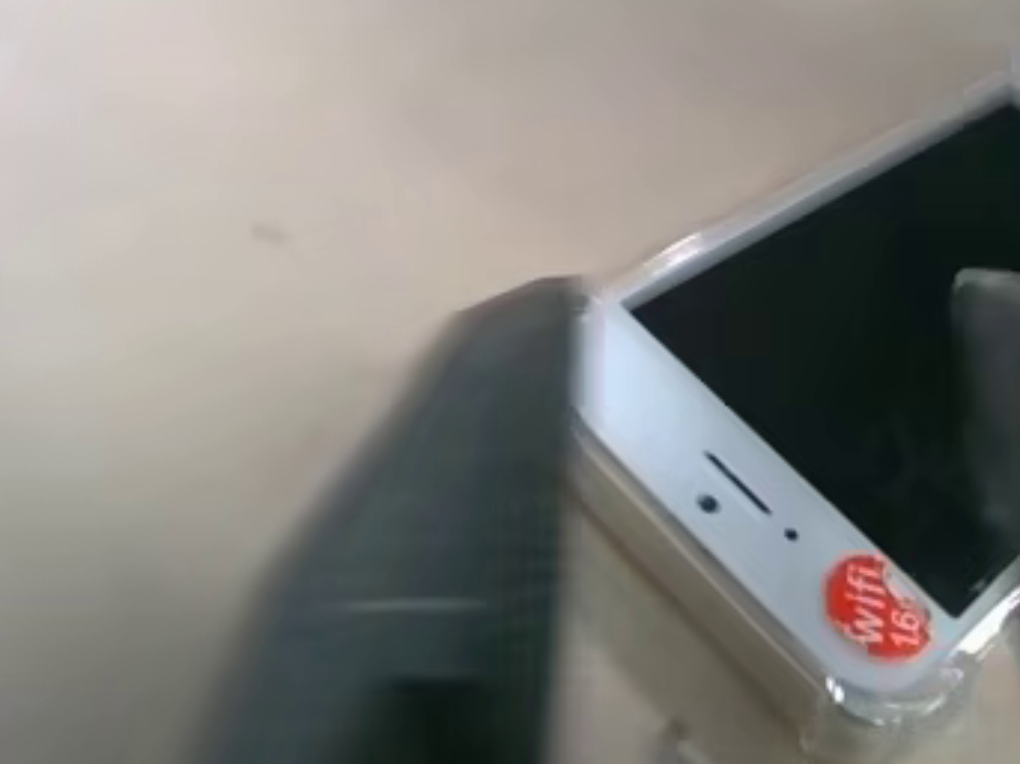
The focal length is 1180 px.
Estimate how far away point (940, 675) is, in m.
0.11
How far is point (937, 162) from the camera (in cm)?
17.5
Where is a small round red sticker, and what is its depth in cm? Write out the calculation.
Pixel: (887, 622)
Edges: (835, 565), (914, 655)
Size in pixels = √((914 - 835)² + (655 - 565)²) = 120 px
Real size ≈ 1.1 cm
Depth = focal length × real size / size in pixels = 1180 × 1.1 / 120 = 10.8 cm
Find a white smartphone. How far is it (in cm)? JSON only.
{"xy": [720, 425], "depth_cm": 12.8}
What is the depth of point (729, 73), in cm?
17.9
